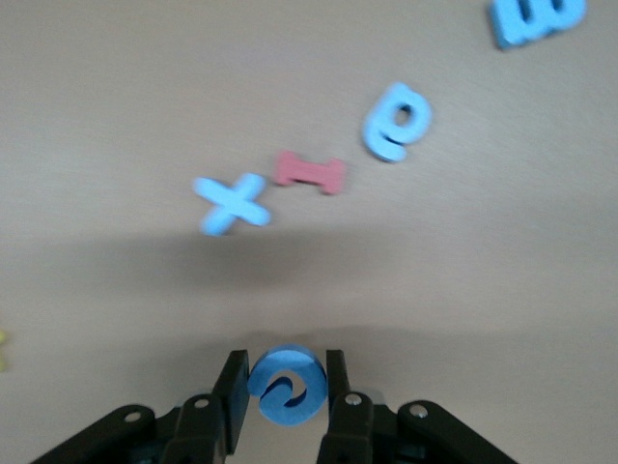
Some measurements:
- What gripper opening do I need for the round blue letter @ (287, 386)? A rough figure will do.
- 3 cm
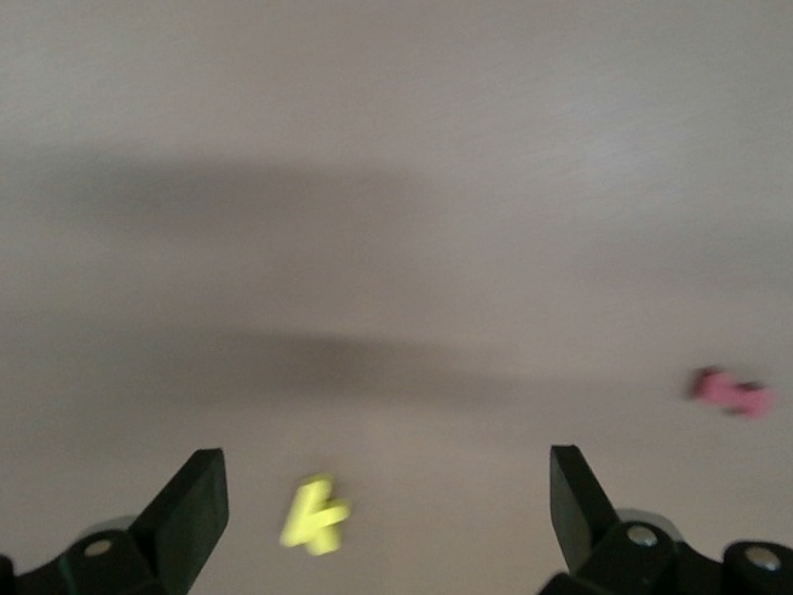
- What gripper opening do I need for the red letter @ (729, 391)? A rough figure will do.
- 2 cm
